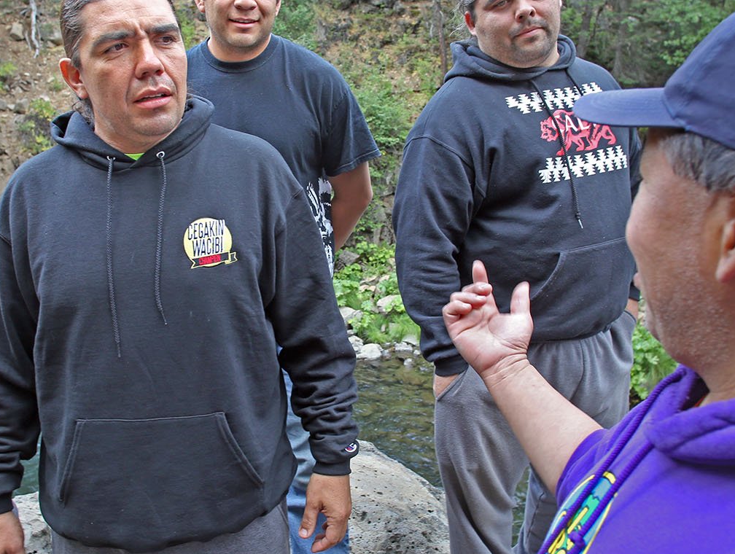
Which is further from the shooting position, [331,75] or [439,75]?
[439,75]

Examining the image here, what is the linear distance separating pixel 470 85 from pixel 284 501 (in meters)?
1.60

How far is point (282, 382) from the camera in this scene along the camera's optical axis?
217 cm

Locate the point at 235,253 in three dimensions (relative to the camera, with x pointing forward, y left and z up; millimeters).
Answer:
(1943, 344, 62)

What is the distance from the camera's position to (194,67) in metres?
2.98

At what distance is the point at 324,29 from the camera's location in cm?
2011

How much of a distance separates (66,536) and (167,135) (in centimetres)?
109

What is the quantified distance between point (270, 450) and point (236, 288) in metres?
0.46

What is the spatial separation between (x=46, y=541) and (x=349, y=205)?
1874mm

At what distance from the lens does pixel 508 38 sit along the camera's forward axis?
276cm

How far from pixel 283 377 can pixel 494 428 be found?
888mm

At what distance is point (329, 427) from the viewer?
2.17 m

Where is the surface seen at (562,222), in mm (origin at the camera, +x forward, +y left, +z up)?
(2634, -699, 194)

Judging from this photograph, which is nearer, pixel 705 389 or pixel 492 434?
pixel 705 389

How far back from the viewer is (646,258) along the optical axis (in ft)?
3.60

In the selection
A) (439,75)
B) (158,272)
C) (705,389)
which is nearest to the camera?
(705,389)

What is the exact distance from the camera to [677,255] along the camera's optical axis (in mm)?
1041

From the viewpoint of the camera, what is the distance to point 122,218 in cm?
192

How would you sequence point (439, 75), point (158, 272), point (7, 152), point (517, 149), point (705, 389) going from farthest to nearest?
1. point (439, 75)
2. point (7, 152)
3. point (517, 149)
4. point (158, 272)
5. point (705, 389)

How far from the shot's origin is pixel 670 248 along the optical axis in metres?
1.05

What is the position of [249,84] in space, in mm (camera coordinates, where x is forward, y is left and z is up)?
(2878, 456, 742)

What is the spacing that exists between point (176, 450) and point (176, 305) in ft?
1.22

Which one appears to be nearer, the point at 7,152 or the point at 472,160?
the point at 472,160
